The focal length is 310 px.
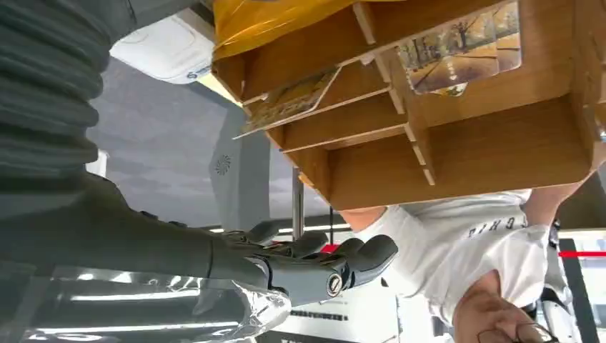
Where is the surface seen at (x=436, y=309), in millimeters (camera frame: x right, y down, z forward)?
(322, 331, 745)

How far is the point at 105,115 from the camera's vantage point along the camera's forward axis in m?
1.869

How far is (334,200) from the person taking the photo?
0.279 m

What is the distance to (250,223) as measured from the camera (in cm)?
124.7

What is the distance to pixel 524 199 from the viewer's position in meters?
0.810

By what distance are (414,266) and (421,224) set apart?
0.101 meters

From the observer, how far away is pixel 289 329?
16.064ft

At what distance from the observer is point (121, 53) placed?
8.88 inches

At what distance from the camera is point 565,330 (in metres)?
1.286

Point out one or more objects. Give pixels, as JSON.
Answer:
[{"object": "box", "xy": [443, 151]}]

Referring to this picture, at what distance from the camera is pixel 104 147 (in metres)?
2.330

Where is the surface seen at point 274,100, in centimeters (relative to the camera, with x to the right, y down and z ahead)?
(-1.7, -4.3, 18.2)
